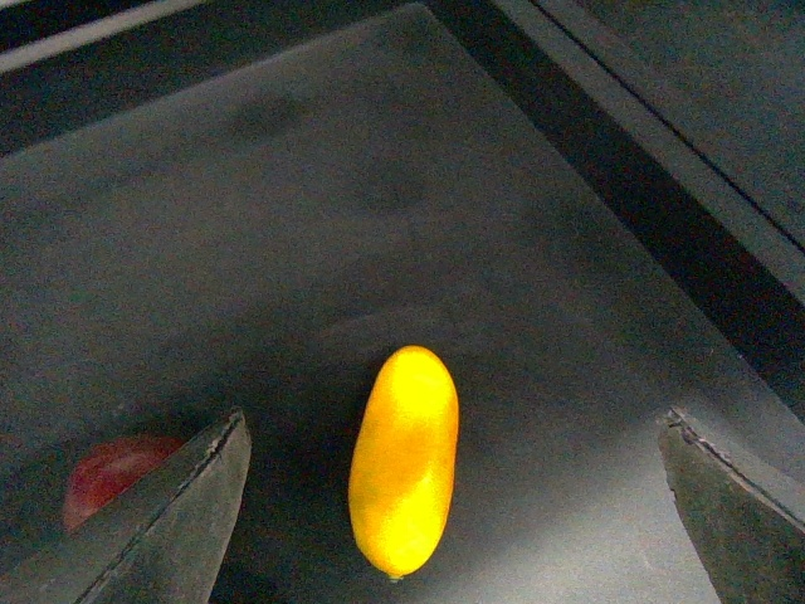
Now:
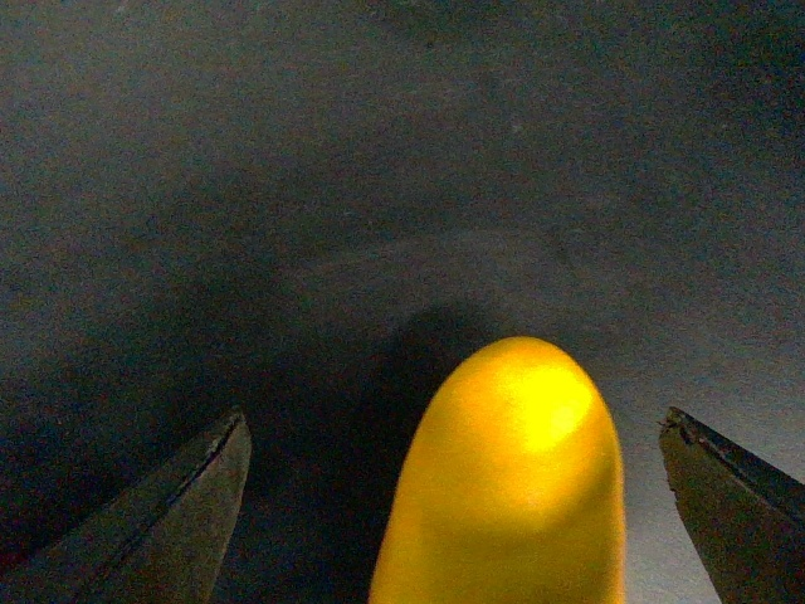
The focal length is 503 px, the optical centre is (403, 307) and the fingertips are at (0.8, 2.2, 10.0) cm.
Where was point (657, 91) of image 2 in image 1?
[499, 231]
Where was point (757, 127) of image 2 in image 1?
[550, 249]
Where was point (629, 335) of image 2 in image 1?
[482, 353]
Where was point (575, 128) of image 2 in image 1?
[457, 253]
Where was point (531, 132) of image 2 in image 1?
[435, 257]
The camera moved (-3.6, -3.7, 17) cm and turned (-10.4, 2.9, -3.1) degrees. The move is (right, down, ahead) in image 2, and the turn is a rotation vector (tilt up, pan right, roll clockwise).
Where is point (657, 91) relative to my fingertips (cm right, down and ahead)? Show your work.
Match in image 1: (499, 231)
Lens distortion: small
Corrected for the turn = (499, 231) rotated by (10.4, -2.9, 3.1) degrees = (483, 140)
Parallax in x = 483 - 657 = -174 px
Pixels from centre = 483 - 403 = 80 px
Depth = (focal length · move right - pixels from centre · move ahead) / parallax = (503 · (-3.6) - 80 · 17) / (-174) = (-1810.8 - 1360) / (-174) = -3170.8 / (-174) = 18.2 cm
Right of the camera = (x - centre x) · depth / focal length = (657 - 403) · 18.2 / 503 = 9.2 cm
Down from the camera = (y - centre y) · depth / focal length = (91 - 307) · 18.2 / 503 = -7.8 cm
From the fingertips = (right, down, depth) - fingertips = (9.2, -7.8, 18.2) - (0.8, 2.2, 10.0) = (8.4, -10.0, 8.2) cm
Between the fingers? no
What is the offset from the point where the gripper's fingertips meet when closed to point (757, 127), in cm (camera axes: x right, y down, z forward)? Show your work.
Match in image 1: (550, 249)
Lens distortion: small
Corrected for the turn = (550, 249) rotated by (10.4, -2.9, 3.1) degrees = (533, 163)
Parallax in x = 533 - 757 = -224 px
Pixels from centre = 533 - 403 = 130 px
Depth = (focal length · move right - pixels from centre · move ahead) / parallax = (503 · (-3.6) - 130 · 17) / (-224) = (-1810.8 - 2210) / (-224) = -4020.8 / (-224) = 17.9 cm
Right of the camera ≈ 12.8 cm
Down from the camera ≈ -6.5 cm
From the fingertips = (right, down, depth) - fingertips = (12.8, -6.5, 17.9) - (0.8, 2.2, 10.0) = (12.0, -8.7, 7.9) cm
Between the fingers? no
